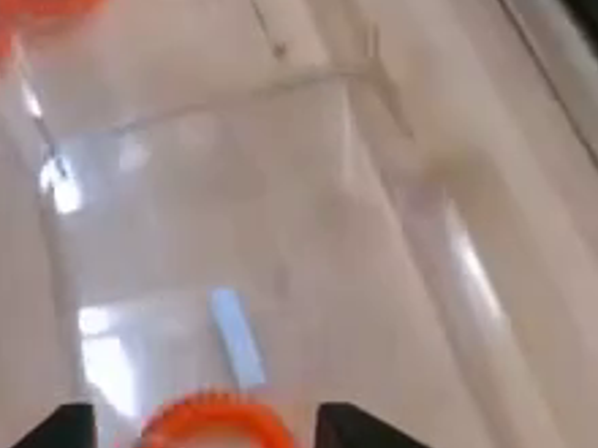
Query: Depth to the surface at (x=360, y=272), please. Measure in centimeters. Round it.
Result: Approximately 31 cm.
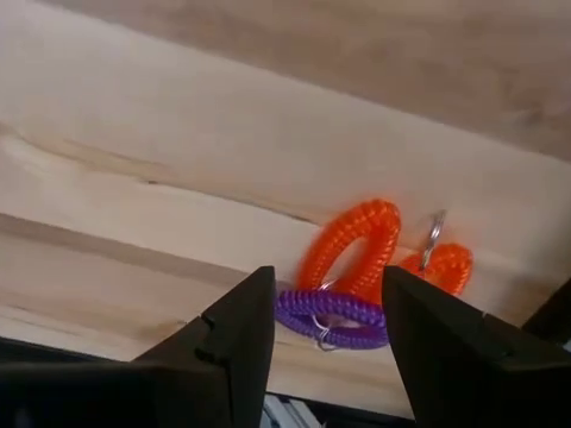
Query: Depth to the surface at (x=162, y=228), please. Measure in centimeters. Round it.
Result: Approximately 17 cm.
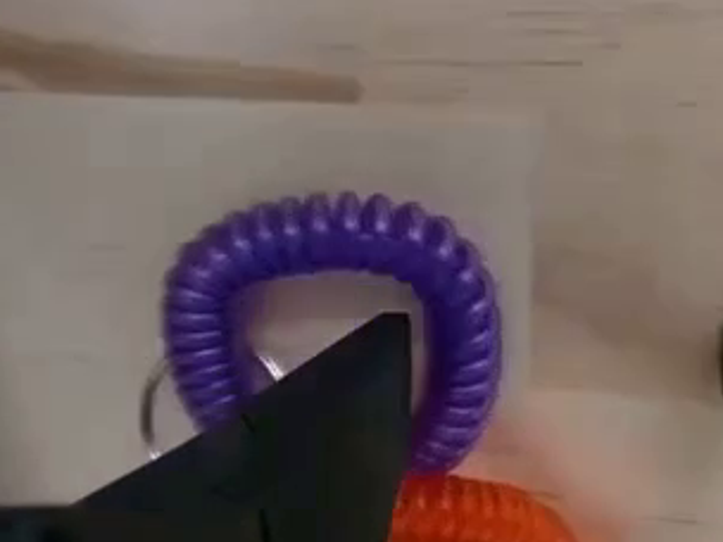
Query: Depth to the surface at (x=243, y=476), please. Measure in centimeters. Round it.
Result: Approximately 6 cm.
